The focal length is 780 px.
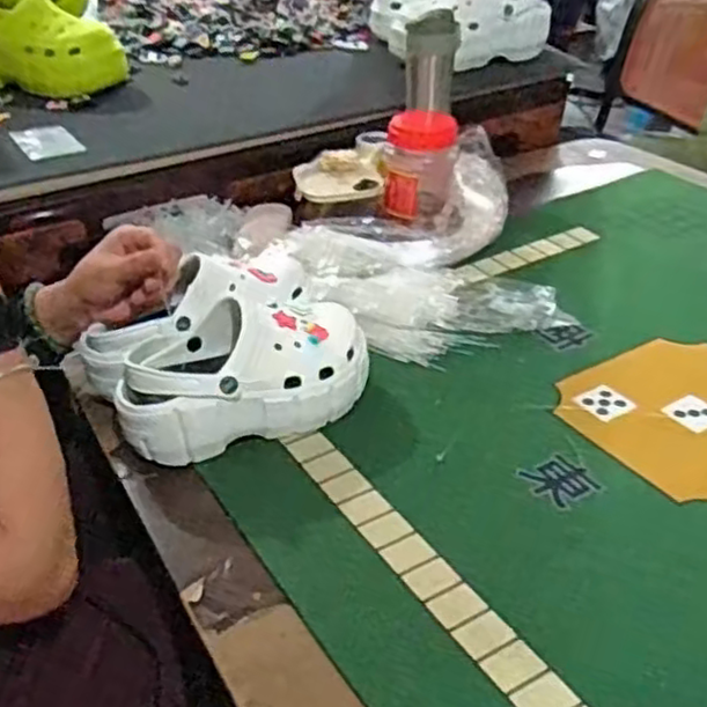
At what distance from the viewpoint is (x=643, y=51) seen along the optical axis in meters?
2.55

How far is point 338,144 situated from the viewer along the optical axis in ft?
3.58

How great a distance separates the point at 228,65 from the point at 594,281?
0.67 meters

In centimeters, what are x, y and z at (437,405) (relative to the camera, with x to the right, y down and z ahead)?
(8.0, 5.1, 75.0)

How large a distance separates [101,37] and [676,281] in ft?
2.72

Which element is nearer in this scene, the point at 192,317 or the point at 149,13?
the point at 192,317

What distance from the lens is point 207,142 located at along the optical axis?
3.527 ft

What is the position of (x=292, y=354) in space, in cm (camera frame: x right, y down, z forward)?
(-5.5, 0.2, 69.4)

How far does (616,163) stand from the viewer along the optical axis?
4.047 feet

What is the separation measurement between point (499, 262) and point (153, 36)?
0.72 metres

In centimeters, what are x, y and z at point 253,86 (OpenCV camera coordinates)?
(-14.9, -38.7, 120.8)

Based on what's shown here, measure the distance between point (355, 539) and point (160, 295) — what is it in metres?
0.27

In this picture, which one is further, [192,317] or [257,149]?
[257,149]

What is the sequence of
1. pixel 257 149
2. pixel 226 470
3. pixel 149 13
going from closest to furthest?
pixel 226 470 < pixel 257 149 < pixel 149 13

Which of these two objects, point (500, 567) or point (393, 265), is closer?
point (500, 567)

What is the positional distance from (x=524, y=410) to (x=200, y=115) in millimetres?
652

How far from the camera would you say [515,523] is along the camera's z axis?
629mm

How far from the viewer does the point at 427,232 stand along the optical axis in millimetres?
996

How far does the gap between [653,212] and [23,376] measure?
0.84m

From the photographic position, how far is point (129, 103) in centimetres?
112.9

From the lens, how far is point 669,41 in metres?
2.49

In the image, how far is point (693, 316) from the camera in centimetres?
87.2

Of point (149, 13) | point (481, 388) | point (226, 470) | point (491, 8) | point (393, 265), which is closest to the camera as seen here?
point (226, 470)
